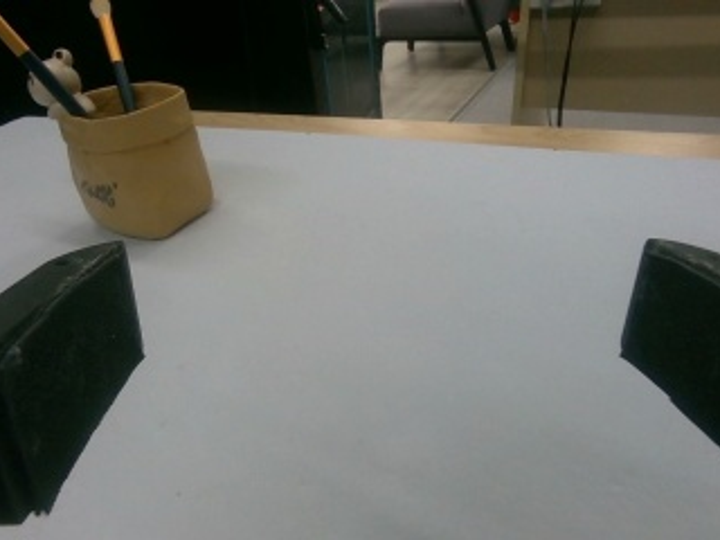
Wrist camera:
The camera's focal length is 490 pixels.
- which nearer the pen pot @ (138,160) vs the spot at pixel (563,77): The pen pot @ (138,160).
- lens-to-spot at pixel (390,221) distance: 29 cm.
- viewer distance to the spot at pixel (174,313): 24 cm.
